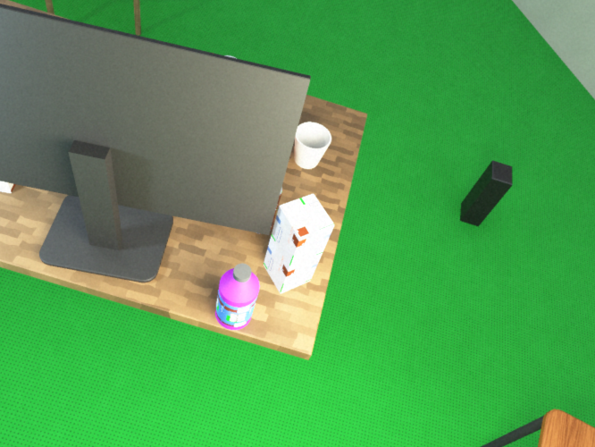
How far off is the bottle @ [237, 297] from whoever took this picture?
Answer: 919 millimeters
Estimate depth: the cup @ [312, 139].
Answer: 1277 millimeters
Find the distance between the box @ [297, 242] and the camera.
Answer: 925 millimeters
How far into the scene is the monitor @ [116, 131], counting from the camera?
Answer: 819 millimeters
Find the distance between the spot at pixel [261, 206] and the camera.
Answer: 928 millimeters
Need the farther of the spot at pixel [128, 272] and the spot at pixel [337, 257] from the camera.
Answer: the spot at pixel [337, 257]
is the spot at pixel [248, 308] more distant from the lens than the spot at pixel [129, 31]
Reply YES or NO.
Answer: NO
Give me the depth of the spot at pixel [145, 252].
Answer: 1061 millimeters
